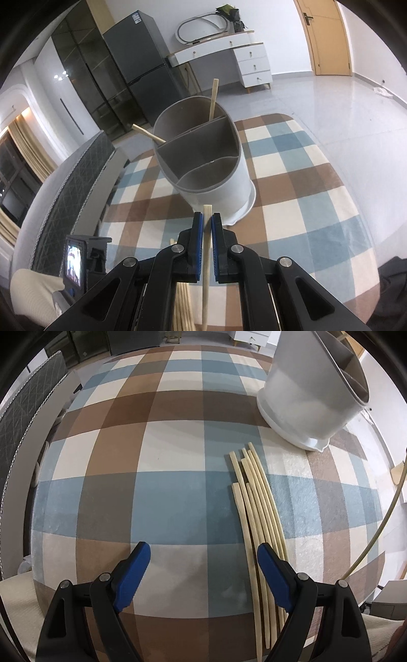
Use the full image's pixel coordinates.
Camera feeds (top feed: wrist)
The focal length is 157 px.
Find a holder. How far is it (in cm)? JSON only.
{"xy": [203, 158], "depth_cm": 22.8}
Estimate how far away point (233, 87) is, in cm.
183.9
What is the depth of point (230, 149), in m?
0.224
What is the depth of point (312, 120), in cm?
89.2
